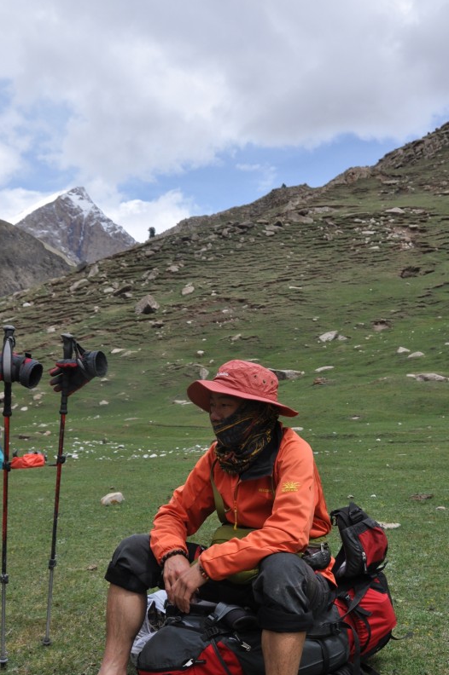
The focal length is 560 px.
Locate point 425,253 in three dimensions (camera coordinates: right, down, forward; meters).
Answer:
(20.67, -8.62, 57.35)

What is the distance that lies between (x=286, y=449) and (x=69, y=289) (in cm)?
6635

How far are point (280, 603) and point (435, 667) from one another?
184cm

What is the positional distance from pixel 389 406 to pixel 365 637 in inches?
929

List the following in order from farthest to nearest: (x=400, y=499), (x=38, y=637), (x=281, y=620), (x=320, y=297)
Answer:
(x=320, y=297), (x=400, y=499), (x=38, y=637), (x=281, y=620)

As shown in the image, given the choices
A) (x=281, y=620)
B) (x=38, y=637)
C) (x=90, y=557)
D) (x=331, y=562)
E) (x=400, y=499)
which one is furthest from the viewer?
(x=400, y=499)

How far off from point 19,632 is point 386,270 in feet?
178

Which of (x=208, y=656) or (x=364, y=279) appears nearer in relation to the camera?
(x=208, y=656)

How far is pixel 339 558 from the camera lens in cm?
480

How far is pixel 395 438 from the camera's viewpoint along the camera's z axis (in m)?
20.3

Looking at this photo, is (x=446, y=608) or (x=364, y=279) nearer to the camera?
(x=446, y=608)

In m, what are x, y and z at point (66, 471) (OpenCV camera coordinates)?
(-5.04, 4.29, 17.78)

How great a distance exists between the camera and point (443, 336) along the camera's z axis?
38008mm

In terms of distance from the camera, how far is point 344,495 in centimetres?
1191

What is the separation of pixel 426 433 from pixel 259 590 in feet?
61.3

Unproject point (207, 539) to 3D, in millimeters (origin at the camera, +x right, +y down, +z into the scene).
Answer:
(-287, 3311, 8941)

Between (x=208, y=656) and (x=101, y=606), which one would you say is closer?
(x=208, y=656)

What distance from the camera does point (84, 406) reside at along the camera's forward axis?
117 feet

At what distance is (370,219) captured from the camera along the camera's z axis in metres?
70.0

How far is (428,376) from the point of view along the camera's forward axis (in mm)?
30190

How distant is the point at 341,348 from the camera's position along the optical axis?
41.3 meters

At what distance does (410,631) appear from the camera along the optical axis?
502 centimetres

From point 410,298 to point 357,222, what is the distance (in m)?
24.5
